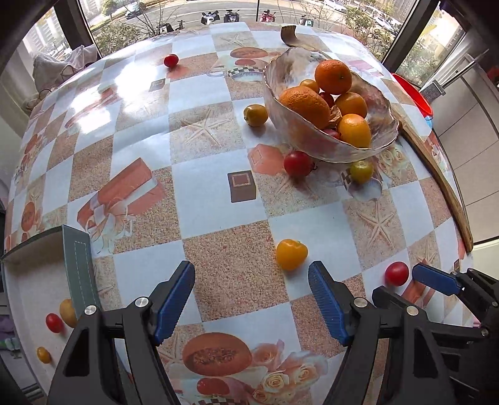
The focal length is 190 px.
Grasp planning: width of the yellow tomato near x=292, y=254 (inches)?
Approx. 0.8 inches

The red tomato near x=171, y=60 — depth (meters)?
Approx. 0.176 meters

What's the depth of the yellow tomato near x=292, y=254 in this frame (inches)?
Approx. 4.7 inches

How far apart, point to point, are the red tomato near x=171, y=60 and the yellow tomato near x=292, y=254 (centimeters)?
Approx. 26.6 centimeters

